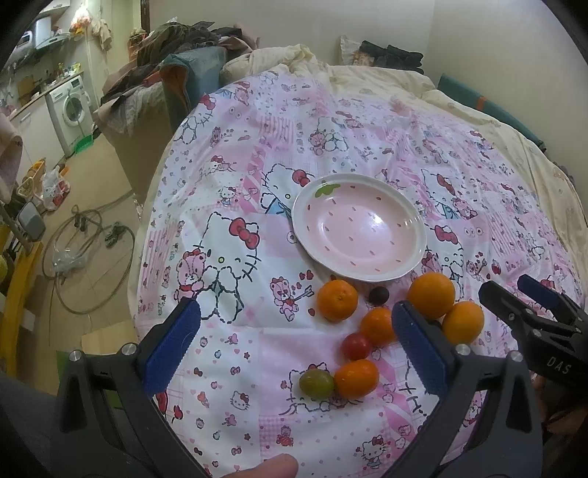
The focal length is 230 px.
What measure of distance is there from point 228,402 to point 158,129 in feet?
2.445

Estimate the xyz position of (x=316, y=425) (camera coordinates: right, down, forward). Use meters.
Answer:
(0.020, 0.173, 0.152)

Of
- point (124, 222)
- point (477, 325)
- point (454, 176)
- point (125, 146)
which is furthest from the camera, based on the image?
point (124, 222)

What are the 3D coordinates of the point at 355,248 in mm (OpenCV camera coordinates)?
(84, 17, 307)

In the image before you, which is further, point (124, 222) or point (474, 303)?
point (124, 222)

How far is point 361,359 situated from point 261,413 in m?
0.109

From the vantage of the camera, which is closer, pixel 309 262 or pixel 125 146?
pixel 309 262

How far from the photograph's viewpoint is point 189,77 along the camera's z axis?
342 mm

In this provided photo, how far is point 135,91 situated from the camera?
479mm

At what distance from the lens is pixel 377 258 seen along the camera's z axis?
0.297 meters

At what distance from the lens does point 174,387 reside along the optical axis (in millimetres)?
155

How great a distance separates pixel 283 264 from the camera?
0.265 m

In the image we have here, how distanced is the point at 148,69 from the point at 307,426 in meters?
0.957

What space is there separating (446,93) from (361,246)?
1516 mm

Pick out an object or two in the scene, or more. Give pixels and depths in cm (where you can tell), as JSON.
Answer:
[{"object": "pink strawberry-patterned plate", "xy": [358, 198], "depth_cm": 36.3}, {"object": "green tomato", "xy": [316, 382], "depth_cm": 17.1}, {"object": "washing machine", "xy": [71, 106]}, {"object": "dark plum", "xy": [378, 295], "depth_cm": 25.1}]

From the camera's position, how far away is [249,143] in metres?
0.401

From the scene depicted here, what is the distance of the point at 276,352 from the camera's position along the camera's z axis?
0.662ft

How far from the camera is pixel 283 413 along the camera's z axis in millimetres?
159
